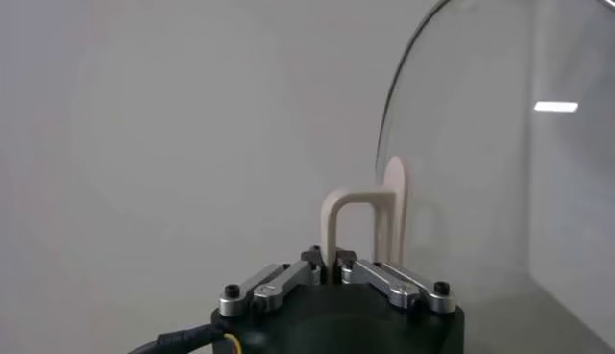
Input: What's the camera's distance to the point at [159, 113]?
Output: By my estimate, the point at [159, 113] is 0.639 meters from the camera.
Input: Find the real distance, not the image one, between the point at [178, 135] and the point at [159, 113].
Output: The distance from the point at [178, 135] to the point at [159, 113] is 0.057 meters.
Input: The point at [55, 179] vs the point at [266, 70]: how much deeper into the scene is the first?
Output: From the camera, the point at [55, 179] is more distant than the point at [266, 70] by 0.105 meters.
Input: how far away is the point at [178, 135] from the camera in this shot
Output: Looking through the camera, the point at [178, 135] is about 0.644 meters away.
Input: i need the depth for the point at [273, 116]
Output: The z-distance from the camera to the point at [273, 116] is 0.612 meters.
